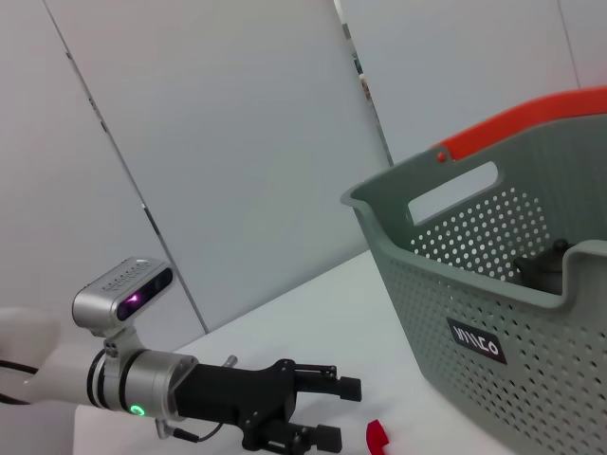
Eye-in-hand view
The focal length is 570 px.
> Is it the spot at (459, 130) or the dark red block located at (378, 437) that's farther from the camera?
The spot at (459, 130).
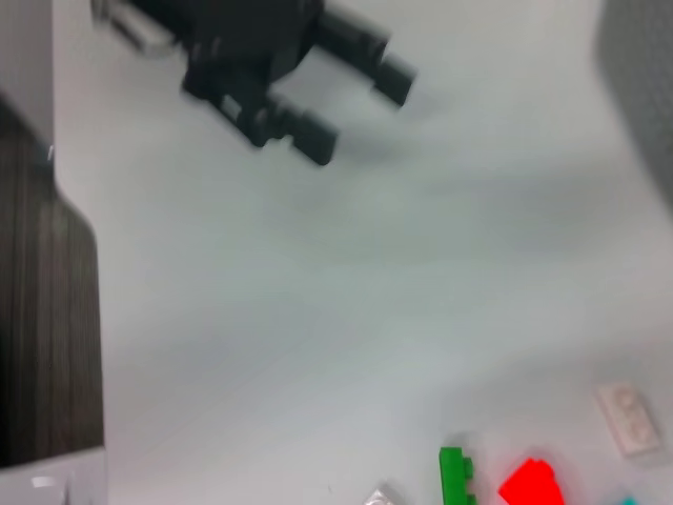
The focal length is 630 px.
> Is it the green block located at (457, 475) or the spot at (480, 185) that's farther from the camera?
The spot at (480, 185).
